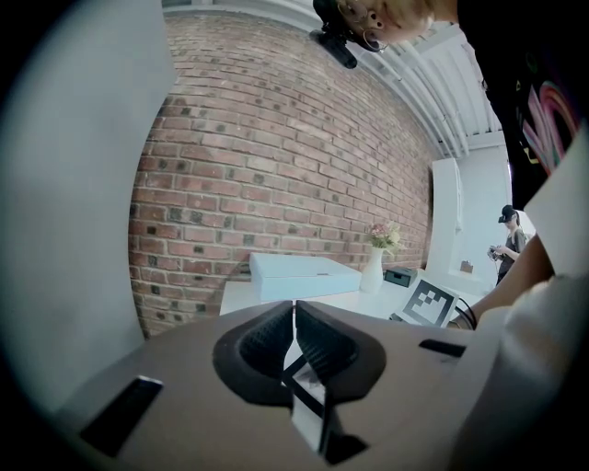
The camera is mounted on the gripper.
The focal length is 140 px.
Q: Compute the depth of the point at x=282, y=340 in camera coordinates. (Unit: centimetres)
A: 8.3 cm
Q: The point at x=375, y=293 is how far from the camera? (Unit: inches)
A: 22.7 in
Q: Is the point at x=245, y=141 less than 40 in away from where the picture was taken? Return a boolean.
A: true
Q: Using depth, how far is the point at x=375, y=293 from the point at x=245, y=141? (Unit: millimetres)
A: 889 mm
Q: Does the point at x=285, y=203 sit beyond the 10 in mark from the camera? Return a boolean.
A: true
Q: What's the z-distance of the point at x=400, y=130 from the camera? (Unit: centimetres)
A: 93.2 cm
